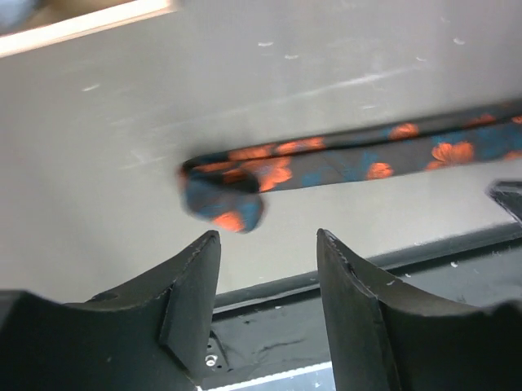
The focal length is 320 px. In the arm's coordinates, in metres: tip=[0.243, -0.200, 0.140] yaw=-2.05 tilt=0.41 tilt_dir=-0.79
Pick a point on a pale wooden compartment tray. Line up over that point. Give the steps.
Pale wooden compartment tray: pixel (22, 37)
Going straight down, the gripper lands at: (248, 149)
Offset right in the image: about -0.120 m
Offset up in the image: about 0.086 m
Image right, in the arm's axes = (cos(yaw), sin(yaw)) = (cos(-2.05), sin(-2.05)) = (-0.461, -0.887)
Image up, in the arm's axes = (-sin(yaw), cos(yaw)) = (0.887, -0.461)
Move = offset right * image right + offset up * image up = -0.120 * (-0.461, -0.887) + 0.086 * (0.887, -0.461) = (0.132, 0.067) m
New position = tip + move = (0.243, -0.200) + (0.132, 0.067) = (0.375, -0.133) m
Length of the move = sqrt(0.132^2 + 0.067^2) = 0.148 m
Already lined up (within 0.02 m)? 0.148 >= 0.02, so no
